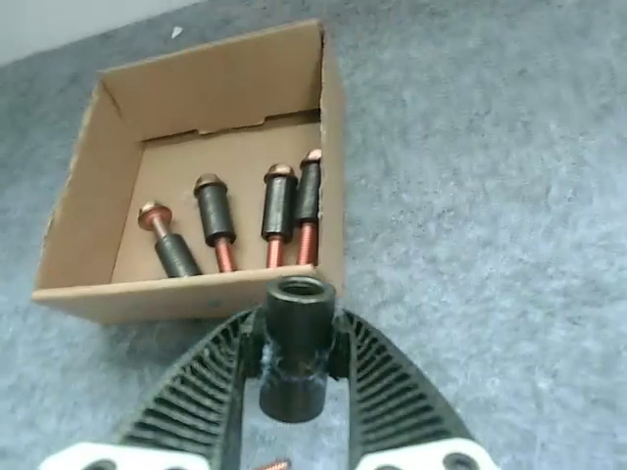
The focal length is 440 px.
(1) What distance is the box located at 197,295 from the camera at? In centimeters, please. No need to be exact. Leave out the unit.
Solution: 21
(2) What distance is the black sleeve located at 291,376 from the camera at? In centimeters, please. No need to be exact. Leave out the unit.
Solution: 11
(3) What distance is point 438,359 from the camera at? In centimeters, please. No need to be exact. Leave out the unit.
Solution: 21
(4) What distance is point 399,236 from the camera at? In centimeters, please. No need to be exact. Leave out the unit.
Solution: 24
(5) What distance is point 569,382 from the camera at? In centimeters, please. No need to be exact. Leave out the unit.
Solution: 19
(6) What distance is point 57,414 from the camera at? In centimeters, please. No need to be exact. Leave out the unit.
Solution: 25
